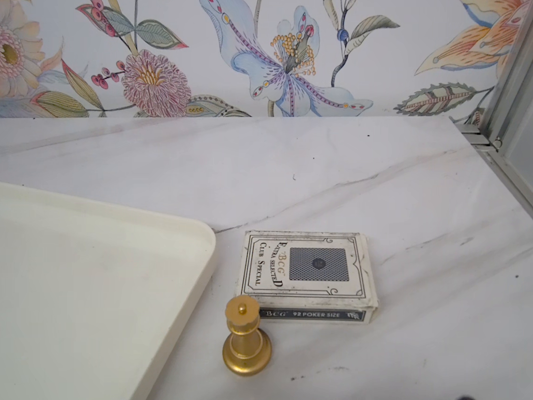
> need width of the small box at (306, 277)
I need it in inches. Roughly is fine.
4 inches.
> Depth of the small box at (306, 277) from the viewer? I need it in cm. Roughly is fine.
21 centimeters.
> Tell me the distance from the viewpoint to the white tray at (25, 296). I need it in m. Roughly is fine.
0.21 meters.
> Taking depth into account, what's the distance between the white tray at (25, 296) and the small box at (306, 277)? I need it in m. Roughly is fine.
0.19 meters.
